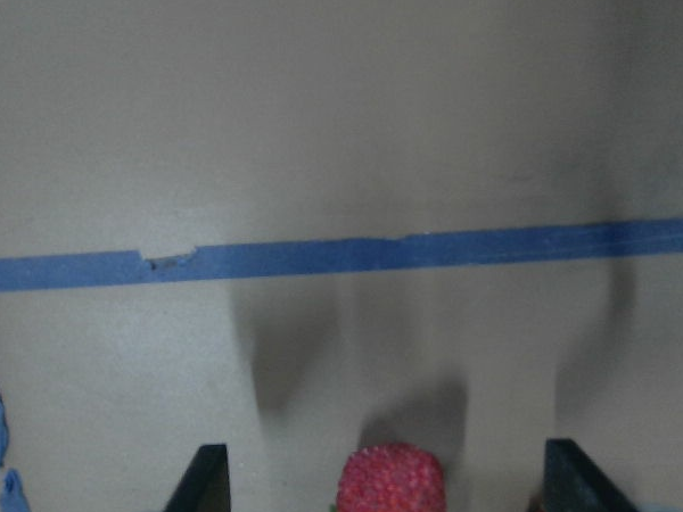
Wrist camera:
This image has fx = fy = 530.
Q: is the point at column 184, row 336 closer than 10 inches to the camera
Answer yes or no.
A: yes
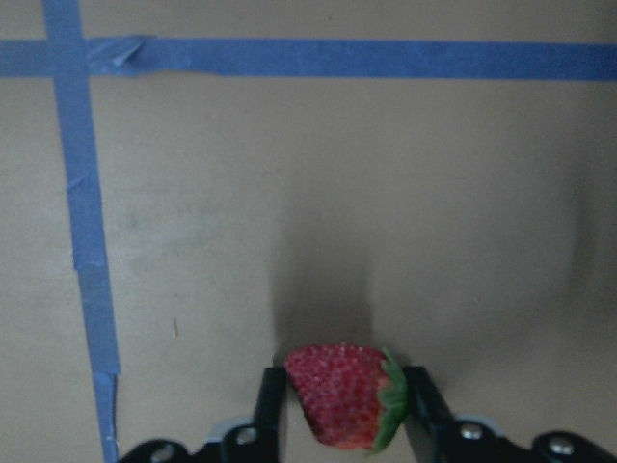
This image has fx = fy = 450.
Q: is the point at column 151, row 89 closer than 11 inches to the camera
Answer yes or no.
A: yes
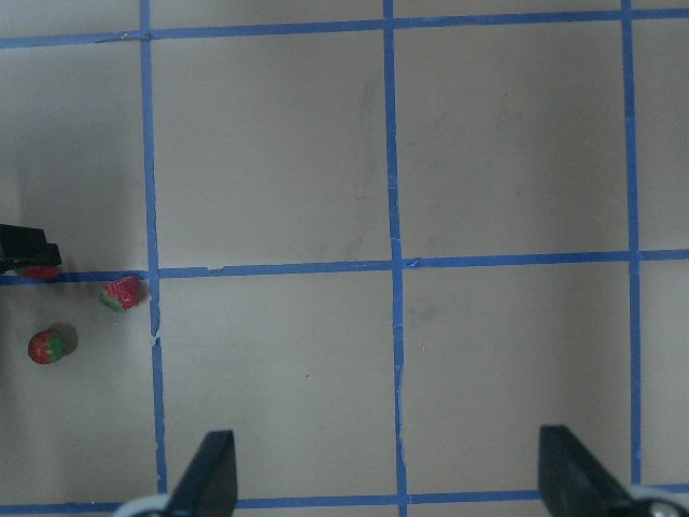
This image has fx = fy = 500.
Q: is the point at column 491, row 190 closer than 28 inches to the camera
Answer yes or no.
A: yes
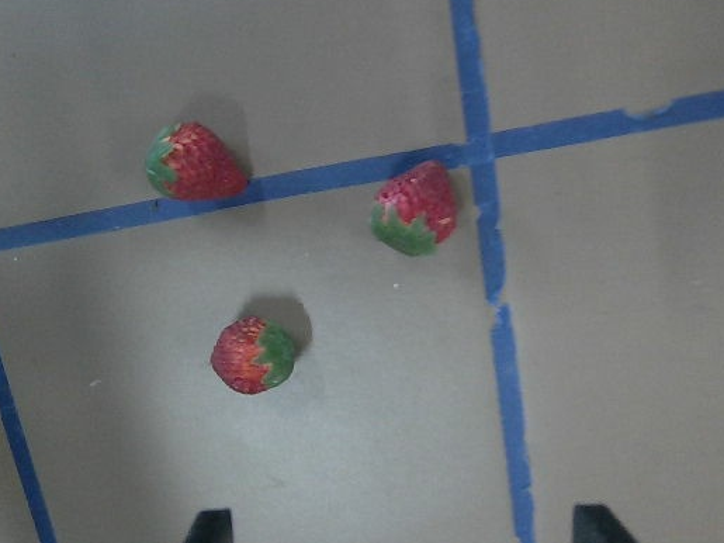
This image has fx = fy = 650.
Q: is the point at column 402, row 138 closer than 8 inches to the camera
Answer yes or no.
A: no
